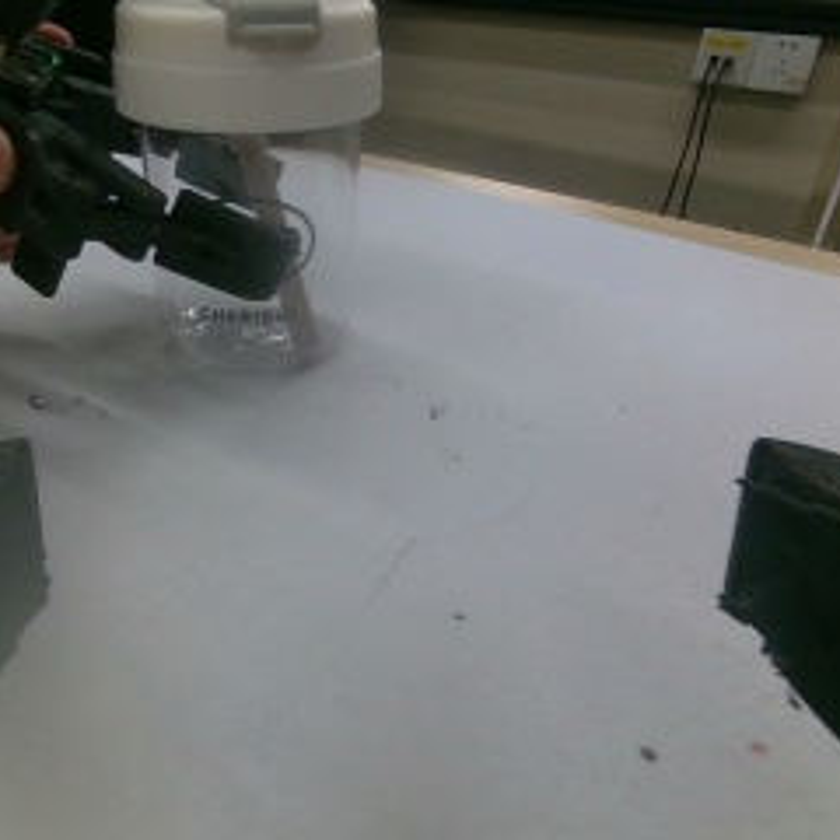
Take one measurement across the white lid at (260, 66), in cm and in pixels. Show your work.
Actual size ≈ 7.6 cm
Edge pixels: (113, 66), (379, 66)
Apparent size = 379 − 113 = 266 px
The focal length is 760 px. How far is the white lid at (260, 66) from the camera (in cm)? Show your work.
Distance = focal length × actual size / apparent size = 760 × 7.6 / 266 = 21.7 cm
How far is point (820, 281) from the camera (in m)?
0.344
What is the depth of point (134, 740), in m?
0.148
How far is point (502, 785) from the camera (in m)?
0.141
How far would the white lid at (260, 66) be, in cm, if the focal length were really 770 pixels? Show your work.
Distance = focal length × actual size / apparent size = 770 × 7.6 / 266 = 22.0 cm
